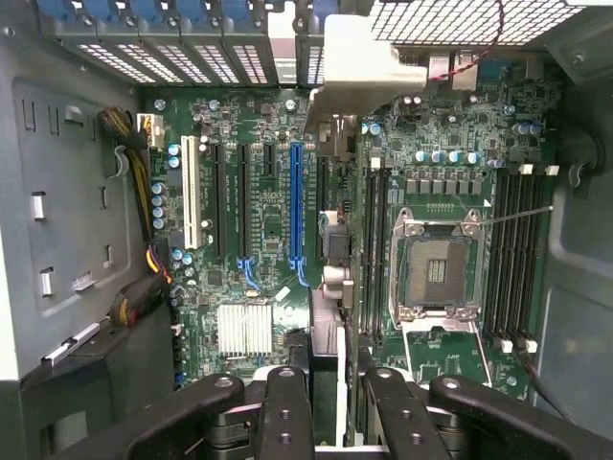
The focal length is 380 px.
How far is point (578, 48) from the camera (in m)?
0.220
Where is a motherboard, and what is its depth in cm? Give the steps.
Location: (259, 211)
Edges: (154, 215), (547, 230)
Size in the image = sqrt((547 - 154)**2 + (230 - 215)**2) = 393 px
Real size ~ 31.8 cm
Depth = focal length * real size / size in the image = 380 * 31.8 / 393 = 30.7 cm
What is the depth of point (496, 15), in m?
0.201
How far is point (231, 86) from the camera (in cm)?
28.9
